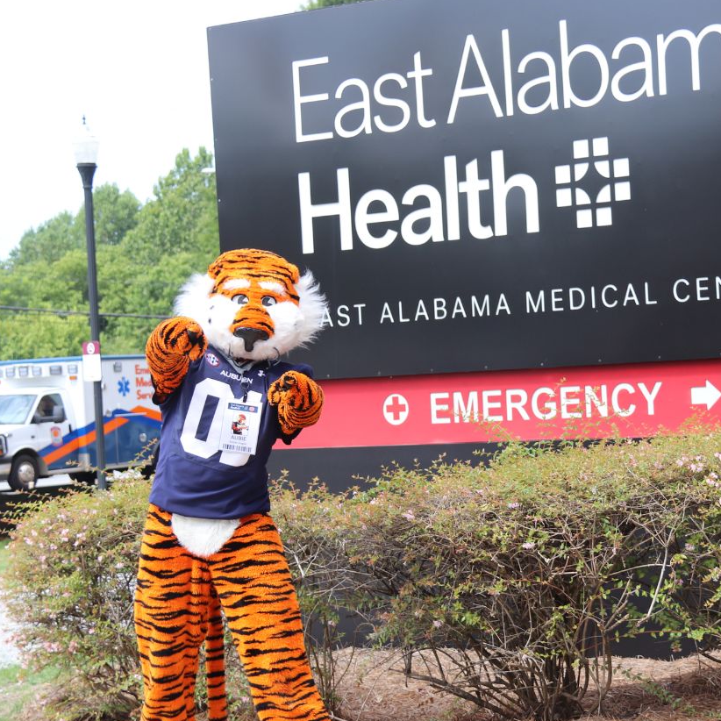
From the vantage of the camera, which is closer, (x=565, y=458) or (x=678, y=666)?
(x=565, y=458)

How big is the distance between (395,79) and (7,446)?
16.2m

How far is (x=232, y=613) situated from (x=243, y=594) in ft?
0.27

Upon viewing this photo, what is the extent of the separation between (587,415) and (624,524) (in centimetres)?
199

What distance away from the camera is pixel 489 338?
6.35 metres

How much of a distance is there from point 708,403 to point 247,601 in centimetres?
317

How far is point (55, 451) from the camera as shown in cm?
2206

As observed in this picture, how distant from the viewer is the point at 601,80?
6130 mm

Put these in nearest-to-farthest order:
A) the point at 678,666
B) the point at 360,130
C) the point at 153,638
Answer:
the point at 153,638, the point at 678,666, the point at 360,130

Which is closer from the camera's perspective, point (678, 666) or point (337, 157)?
point (678, 666)

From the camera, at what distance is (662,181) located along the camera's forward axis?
237 inches

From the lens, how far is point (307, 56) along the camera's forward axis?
22.1ft

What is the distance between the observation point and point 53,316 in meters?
59.2

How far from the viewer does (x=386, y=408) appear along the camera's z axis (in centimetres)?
662

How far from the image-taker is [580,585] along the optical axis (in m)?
4.27

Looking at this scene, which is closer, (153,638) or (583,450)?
(153,638)

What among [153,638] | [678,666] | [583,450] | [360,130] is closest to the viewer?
[153,638]

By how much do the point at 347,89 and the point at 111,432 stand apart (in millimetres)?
17187

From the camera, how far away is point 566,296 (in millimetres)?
6202

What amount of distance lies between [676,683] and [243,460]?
2374 mm

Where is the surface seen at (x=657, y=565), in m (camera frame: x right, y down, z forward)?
(1.14, 0.78, 4.19)

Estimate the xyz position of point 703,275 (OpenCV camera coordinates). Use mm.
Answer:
(1858, -459, 5936)

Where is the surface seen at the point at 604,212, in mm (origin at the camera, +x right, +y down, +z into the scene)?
(1364, -825, 6127)
